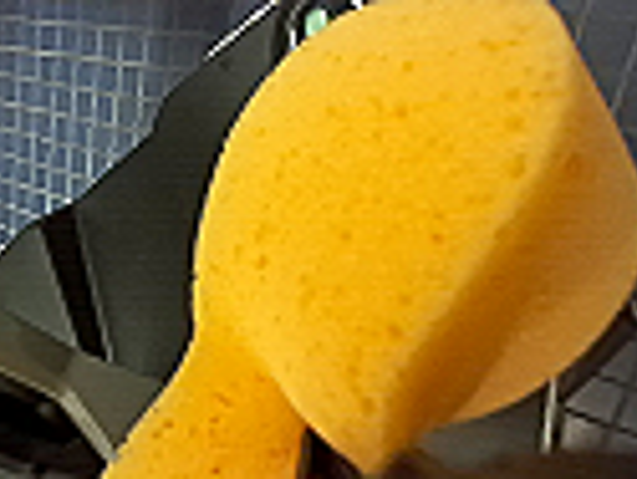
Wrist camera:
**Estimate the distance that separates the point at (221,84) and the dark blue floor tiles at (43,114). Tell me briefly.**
Straight-line distance, the point at (221,84) to the dark blue floor tiles at (43,114): 0.661 m.

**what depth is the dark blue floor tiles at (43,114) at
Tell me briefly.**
The dark blue floor tiles at (43,114) is at a depth of 0.790 m.

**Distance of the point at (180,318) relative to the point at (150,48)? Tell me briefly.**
The distance separating the point at (150,48) and the point at (180,318) is roughly 0.479 m.

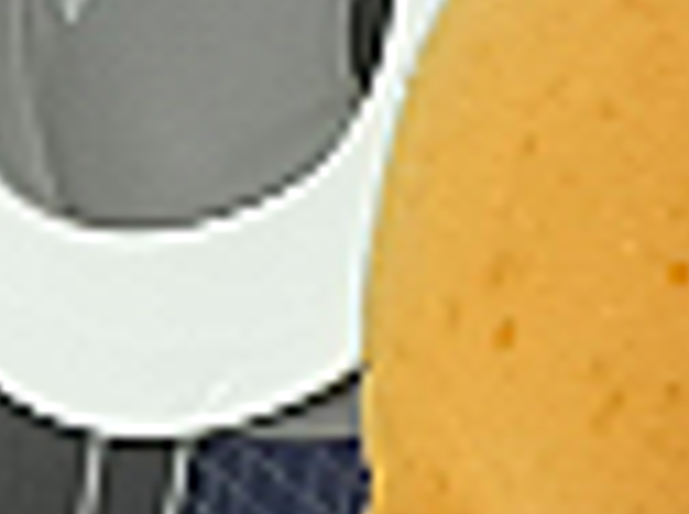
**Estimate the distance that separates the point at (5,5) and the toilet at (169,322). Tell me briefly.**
Straight-line distance, the point at (5,5) to the toilet at (169,322): 0.278 m.

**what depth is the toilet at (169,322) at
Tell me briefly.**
The toilet at (169,322) is at a depth of 0.324 m.

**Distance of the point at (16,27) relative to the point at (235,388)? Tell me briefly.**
The distance separating the point at (235,388) and the point at (16,27) is roughly 0.313 m.

